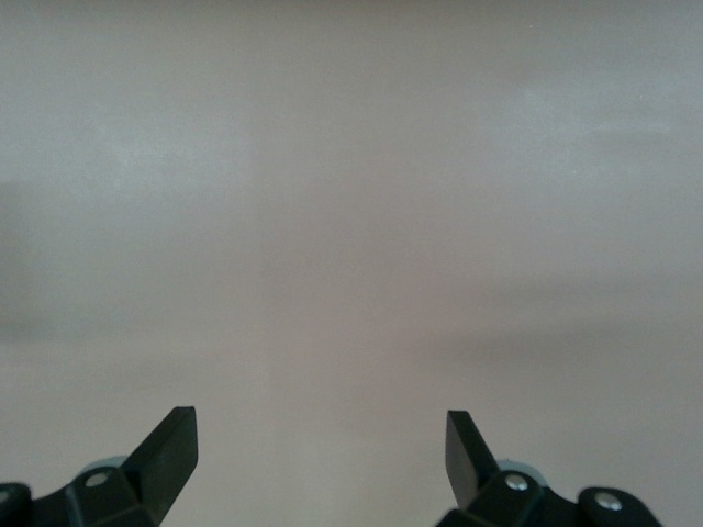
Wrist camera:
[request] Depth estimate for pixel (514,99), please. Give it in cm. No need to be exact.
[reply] 55 centimetres
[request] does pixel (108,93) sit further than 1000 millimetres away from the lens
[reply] no
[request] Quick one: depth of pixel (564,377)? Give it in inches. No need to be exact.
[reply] 24 inches
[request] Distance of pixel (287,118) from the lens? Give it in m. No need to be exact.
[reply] 0.55 metres
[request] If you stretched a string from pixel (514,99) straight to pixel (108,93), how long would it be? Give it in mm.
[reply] 523 millimetres
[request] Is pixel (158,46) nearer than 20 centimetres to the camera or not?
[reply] no
